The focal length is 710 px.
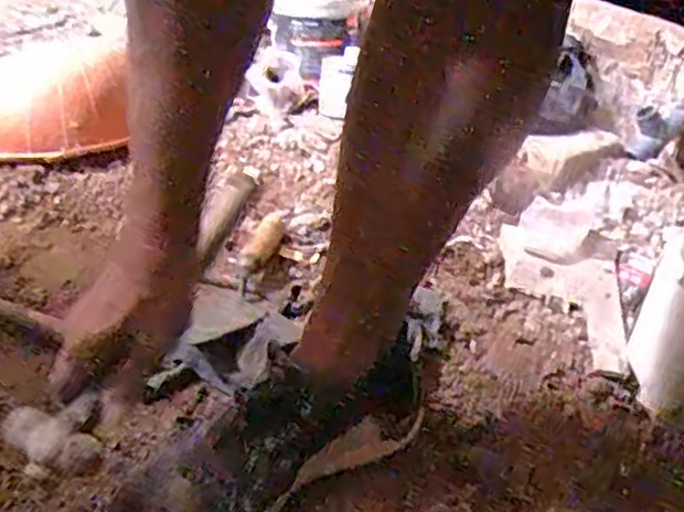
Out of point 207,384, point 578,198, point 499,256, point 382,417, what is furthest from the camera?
point 578,198

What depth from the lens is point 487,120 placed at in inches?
20.81

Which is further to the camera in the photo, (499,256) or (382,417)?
(499,256)

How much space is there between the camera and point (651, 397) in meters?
0.727

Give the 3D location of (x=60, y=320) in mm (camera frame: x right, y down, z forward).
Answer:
(-318, 73, 798)

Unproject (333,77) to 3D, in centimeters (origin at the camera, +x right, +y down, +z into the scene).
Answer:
(-1.4, -30.4, 121.0)

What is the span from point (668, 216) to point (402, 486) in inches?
22.64

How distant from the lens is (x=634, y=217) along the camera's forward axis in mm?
950

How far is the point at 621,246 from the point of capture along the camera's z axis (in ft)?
3.043

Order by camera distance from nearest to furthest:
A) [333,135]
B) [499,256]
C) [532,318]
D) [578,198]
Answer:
[532,318]
[499,256]
[578,198]
[333,135]

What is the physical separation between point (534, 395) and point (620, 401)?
0.098 meters

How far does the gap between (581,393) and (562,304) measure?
13.9cm

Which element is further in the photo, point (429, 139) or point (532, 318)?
point (532, 318)

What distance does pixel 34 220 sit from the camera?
3.127ft

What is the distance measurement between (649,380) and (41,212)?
2.568 feet

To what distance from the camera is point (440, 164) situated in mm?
532

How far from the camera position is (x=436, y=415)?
66.5 centimetres

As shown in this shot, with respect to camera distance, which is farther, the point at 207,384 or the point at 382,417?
the point at 207,384

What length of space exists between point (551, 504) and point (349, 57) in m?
0.799

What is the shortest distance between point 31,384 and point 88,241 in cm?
25.2

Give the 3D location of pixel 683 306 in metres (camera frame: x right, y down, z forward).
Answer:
(0.336, 0.049, 0.698)

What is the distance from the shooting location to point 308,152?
109.3 cm

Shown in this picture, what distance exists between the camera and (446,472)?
62.0cm
